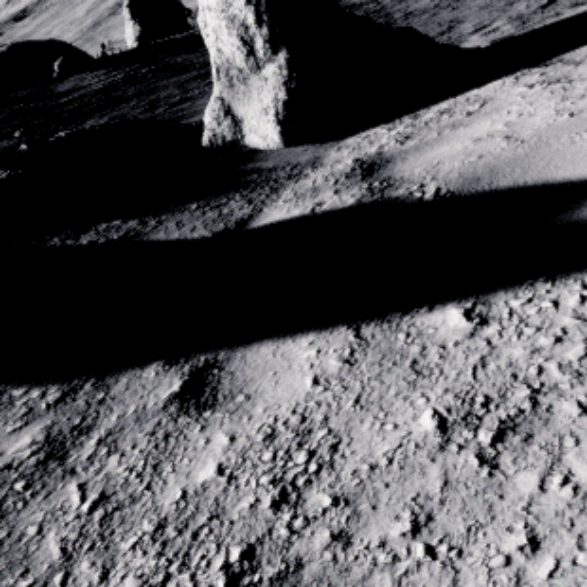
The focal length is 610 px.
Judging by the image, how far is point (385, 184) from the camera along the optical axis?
408 centimetres

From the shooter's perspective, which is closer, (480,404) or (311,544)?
(311,544)

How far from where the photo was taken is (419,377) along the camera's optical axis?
2.00 meters

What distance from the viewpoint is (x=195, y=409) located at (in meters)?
2.32

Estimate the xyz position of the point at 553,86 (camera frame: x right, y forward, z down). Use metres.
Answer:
(1.88, 4.77, -1.45)

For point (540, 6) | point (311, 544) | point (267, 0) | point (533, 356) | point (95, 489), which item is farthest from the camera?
point (540, 6)

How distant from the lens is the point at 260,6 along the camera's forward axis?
667cm

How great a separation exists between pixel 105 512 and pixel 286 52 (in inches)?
228

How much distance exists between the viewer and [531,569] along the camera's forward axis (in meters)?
1.24

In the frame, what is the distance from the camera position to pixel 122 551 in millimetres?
1723

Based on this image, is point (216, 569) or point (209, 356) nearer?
point (216, 569)

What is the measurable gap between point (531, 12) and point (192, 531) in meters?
12.6

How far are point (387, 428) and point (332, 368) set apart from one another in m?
0.47

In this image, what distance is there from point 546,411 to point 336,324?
1.04 meters

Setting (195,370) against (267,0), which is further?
(267,0)

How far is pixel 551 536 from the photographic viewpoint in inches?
51.0

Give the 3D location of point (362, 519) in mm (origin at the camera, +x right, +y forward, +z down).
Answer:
(179, 1522, 597)

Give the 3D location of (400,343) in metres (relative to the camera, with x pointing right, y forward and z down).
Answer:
(0.39, 2.23, 0.20)

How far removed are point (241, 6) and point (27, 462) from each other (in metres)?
5.70

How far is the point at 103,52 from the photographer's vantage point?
7750 centimetres

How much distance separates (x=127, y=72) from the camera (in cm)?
1905

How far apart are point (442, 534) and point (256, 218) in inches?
142

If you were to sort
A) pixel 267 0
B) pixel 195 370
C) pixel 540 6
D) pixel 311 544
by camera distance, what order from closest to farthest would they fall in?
pixel 311 544 < pixel 195 370 < pixel 267 0 < pixel 540 6
